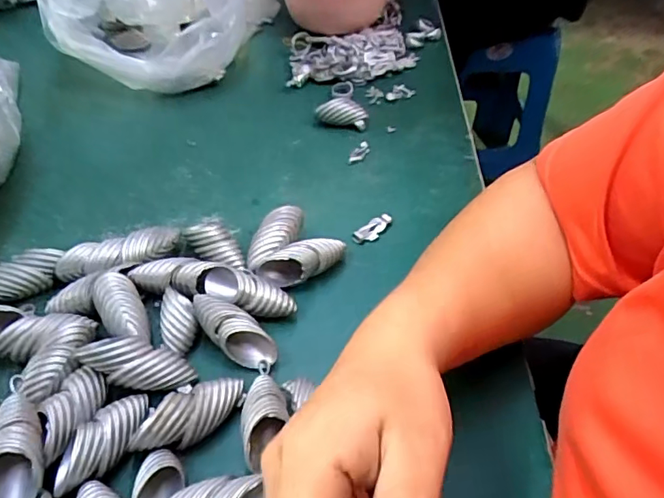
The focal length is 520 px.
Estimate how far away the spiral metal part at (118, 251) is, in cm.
36.4
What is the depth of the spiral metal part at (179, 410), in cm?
28.3
